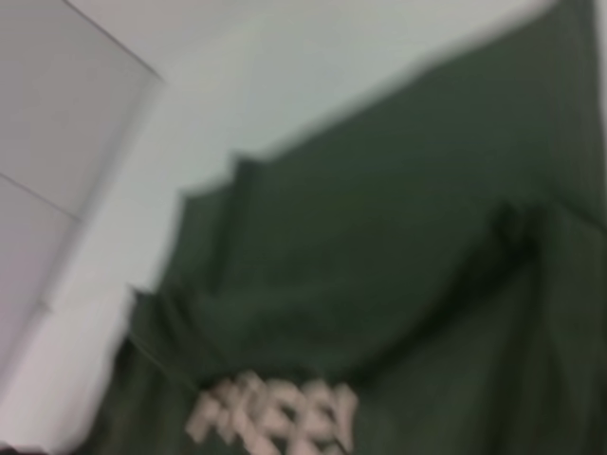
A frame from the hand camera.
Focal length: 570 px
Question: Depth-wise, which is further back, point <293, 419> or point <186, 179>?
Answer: point <186, 179>

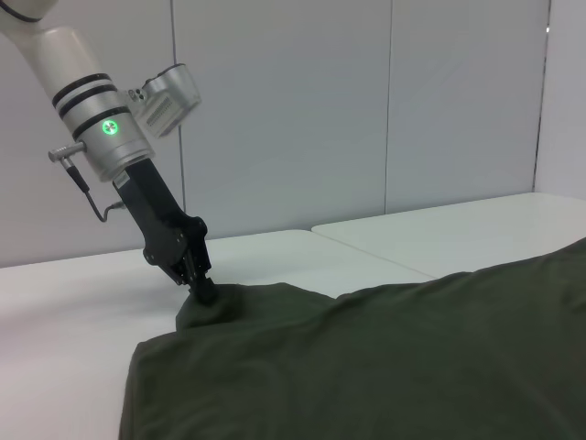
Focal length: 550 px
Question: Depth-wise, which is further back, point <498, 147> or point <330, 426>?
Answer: point <498, 147>

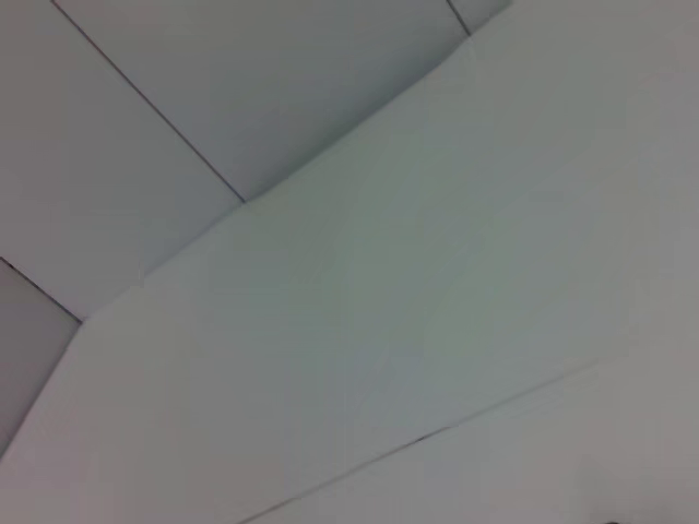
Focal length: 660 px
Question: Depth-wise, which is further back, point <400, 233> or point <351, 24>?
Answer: point <351, 24>

